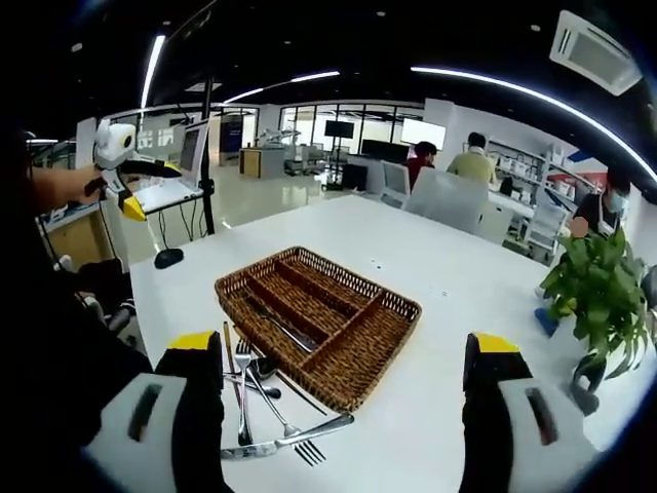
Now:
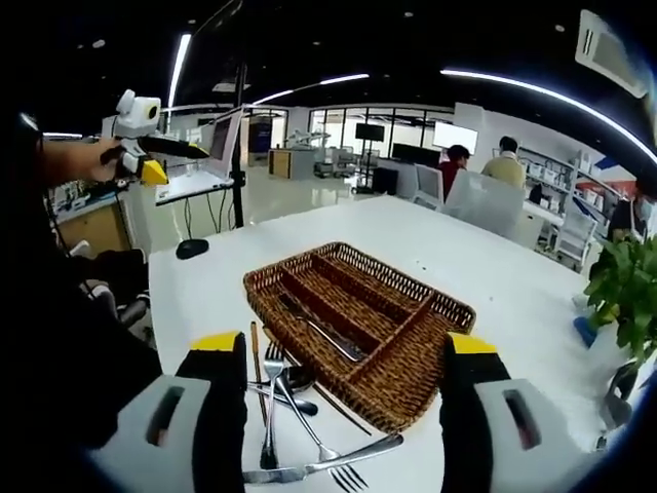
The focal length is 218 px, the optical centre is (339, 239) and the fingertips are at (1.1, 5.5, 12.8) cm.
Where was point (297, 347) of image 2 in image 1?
[260, 342]
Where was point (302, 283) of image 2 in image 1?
[264, 287]
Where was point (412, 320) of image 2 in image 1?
[360, 316]
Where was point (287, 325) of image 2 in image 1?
[253, 323]
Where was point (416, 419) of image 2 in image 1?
[360, 401]
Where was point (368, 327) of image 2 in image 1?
[322, 322]
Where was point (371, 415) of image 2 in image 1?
[323, 397]
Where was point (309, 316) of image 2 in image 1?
[272, 315]
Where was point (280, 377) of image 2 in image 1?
[249, 368]
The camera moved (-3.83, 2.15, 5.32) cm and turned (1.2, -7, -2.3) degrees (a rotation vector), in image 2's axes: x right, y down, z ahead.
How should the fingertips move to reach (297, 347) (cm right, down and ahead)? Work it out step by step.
Match in image 1: (260, 342)
Lens distortion: too large to triangulate
Depth by eye ≈ 26.5 cm
Right of the camera ≈ -5.8 cm
Down from the camera ≈ 14.6 cm
From the fingertips = (right, down, depth) − fingertips = (-5.8, 14.6, 26.5) − (1.1, 5.5, 12.8) = (-6.9, 9.1, 13.7) cm
Between the fingers? no
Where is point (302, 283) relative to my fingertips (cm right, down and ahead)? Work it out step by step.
Match in image 1: (264, 287)
Lens distortion: too large to triangulate
Depth by eye ≈ 37.4 cm
Right of the camera ≈ -6.6 cm
Down from the camera ≈ 7.8 cm
From the fingertips = (right, down, depth) − fingertips = (-6.6, 7.8, 37.4) − (1.1, 5.5, 12.8) = (-7.7, 2.3, 24.6) cm
Between the fingers? no
